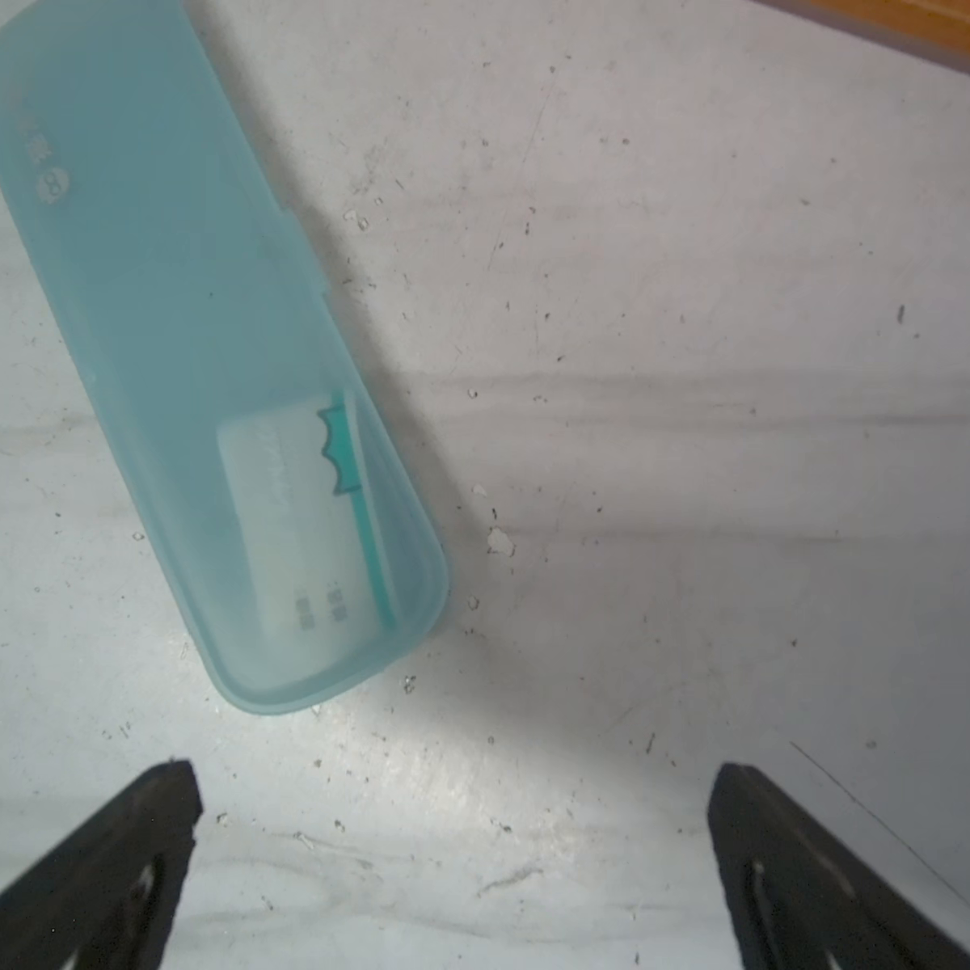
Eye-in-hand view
Q1. Figure out whether the teal case near (x=288, y=527) lies left or right of the hand. Reply in plain English.
A1. left

Q2. Going 5.5 inches along the direction the fingers point: short of the teal case near (x=288, y=527) still? Answer yes or no.
A2. no

